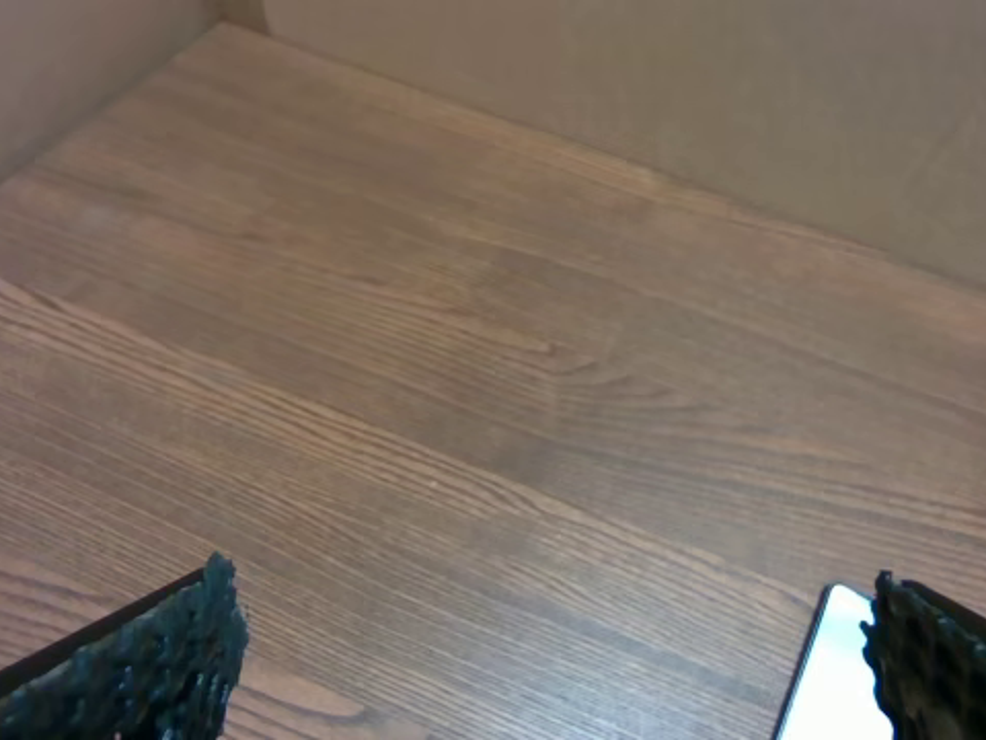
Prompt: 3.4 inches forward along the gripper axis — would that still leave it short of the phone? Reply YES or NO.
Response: YES.

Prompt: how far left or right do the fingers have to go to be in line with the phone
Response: My estimate is 6.5 inches to the right.

